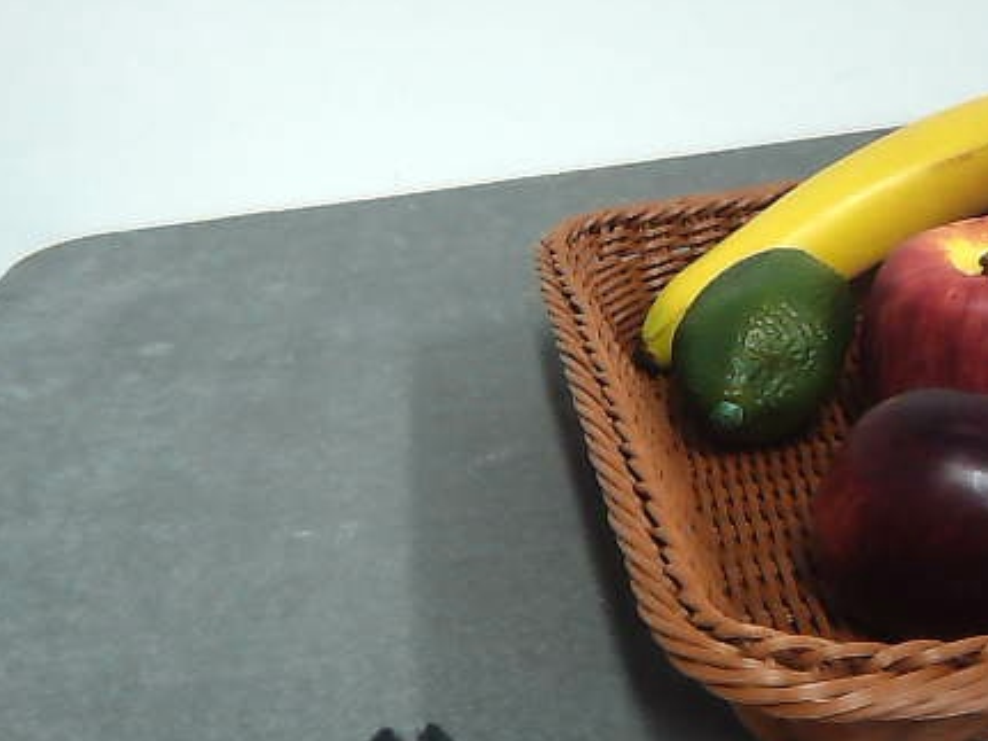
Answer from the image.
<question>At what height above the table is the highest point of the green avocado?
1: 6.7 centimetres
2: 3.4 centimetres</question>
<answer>1</answer>
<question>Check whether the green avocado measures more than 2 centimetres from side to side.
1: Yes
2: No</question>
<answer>1</answer>
